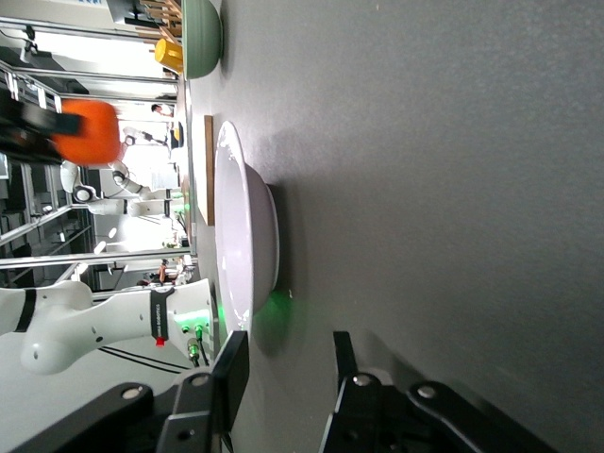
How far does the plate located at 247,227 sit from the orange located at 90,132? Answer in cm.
25.9 centimetres
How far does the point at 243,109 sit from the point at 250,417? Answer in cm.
38.7 centimetres
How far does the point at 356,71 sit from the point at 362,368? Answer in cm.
14.2 centimetres
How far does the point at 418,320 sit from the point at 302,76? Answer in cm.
17.5 centimetres
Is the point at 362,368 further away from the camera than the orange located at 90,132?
No
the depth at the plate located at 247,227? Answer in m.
0.244 metres
